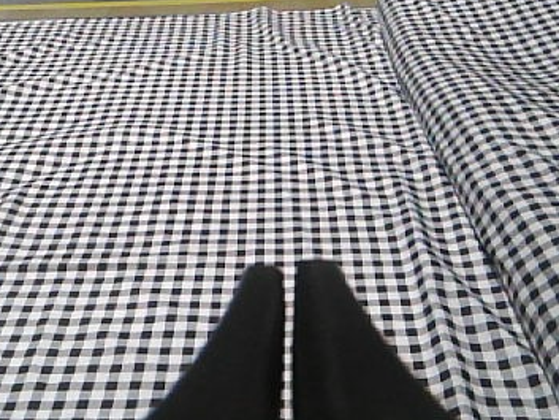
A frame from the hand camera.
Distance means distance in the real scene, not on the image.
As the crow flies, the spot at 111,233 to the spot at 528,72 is 598 mm.
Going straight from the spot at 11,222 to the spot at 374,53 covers 657 mm.
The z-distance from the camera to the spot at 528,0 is 1255 mm.
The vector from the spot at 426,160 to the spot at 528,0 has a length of 434 mm.
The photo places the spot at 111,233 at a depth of 909 mm.
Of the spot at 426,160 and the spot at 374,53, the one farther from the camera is the spot at 374,53.
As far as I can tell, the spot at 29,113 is 1166 mm from the camera.
